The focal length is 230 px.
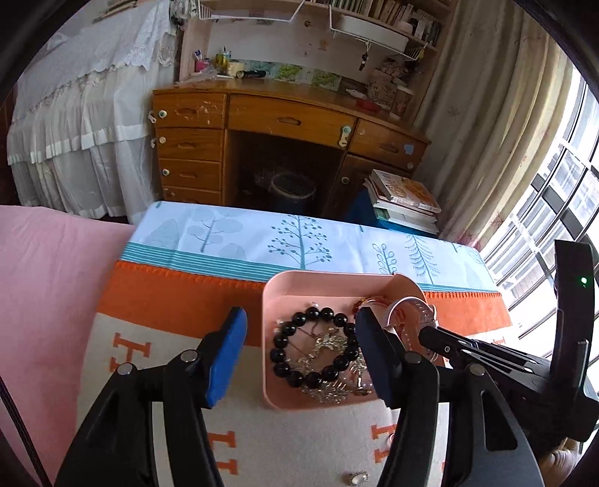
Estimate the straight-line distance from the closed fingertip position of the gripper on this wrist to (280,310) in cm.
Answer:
11.1

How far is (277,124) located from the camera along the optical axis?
2.568 feet

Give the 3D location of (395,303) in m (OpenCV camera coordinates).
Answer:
(0.102, 0.052, 0.222)

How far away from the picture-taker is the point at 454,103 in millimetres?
637

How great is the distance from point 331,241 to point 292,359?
182 mm

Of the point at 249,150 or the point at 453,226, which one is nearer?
the point at 453,226

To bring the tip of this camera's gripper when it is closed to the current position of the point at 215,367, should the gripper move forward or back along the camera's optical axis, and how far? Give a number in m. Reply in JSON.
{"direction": "back", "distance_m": 0.057}

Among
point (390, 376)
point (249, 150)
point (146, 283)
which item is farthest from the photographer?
point (249, 150)

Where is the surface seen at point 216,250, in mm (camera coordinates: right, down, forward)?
(-102, -4, 275)

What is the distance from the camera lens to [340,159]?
907mm

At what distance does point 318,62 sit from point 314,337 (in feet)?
4.487

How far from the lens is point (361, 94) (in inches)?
39.54

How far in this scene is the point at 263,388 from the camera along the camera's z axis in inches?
5.71

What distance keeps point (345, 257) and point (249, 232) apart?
0.446 feet

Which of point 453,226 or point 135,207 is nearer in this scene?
point 453,226

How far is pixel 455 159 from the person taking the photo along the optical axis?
0.682 metres

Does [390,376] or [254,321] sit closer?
[390,376]

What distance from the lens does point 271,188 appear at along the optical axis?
112.1cm

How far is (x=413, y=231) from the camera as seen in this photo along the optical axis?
734mm

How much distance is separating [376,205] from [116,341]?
0.762 m

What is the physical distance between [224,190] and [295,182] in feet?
1.272

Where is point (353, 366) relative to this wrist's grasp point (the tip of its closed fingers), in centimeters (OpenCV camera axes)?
(5.2, 7.1, 6.4)

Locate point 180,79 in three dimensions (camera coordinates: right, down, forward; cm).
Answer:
(-58.0, -85.6, 77.8)

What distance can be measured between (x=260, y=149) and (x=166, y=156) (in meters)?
0.515

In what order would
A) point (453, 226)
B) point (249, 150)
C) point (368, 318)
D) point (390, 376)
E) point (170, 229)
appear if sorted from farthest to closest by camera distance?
point (249, 150)
point (453, 226)
point (170, 229)
point (368, 318)
point (390, 376)

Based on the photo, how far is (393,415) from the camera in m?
0.180

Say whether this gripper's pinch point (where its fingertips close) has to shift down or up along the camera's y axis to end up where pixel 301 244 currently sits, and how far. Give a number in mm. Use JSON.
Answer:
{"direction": "up", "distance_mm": 47}
